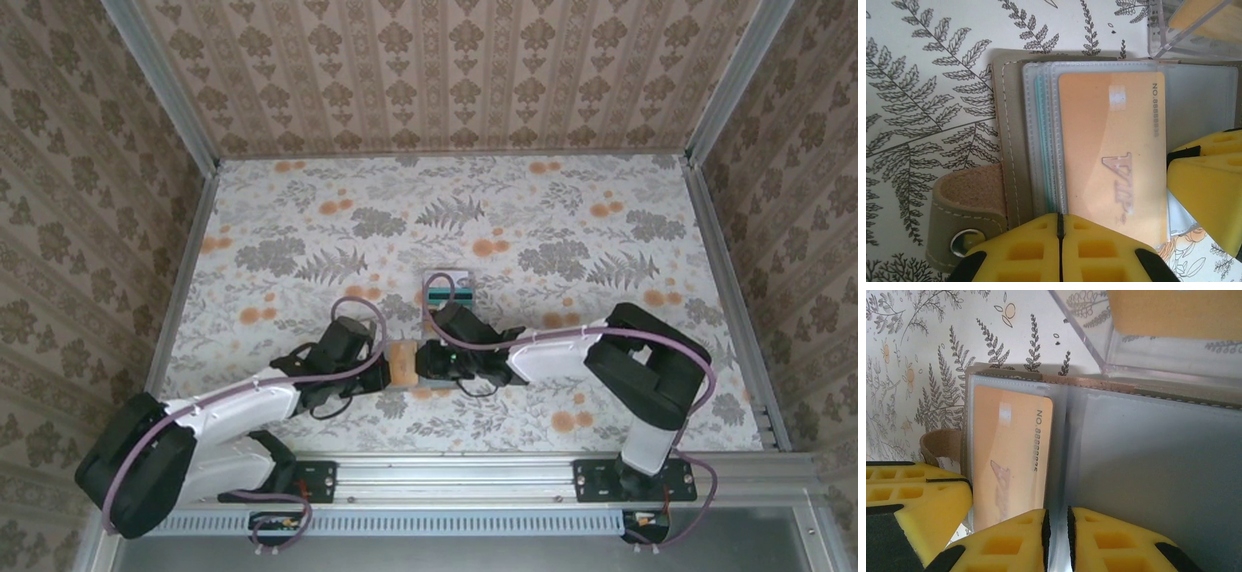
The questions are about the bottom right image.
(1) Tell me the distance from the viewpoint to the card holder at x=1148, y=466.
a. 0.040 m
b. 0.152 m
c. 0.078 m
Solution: c.
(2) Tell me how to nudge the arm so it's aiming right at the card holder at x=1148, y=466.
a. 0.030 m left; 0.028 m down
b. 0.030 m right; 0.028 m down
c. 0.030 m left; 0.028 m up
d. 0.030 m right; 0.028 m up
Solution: d.
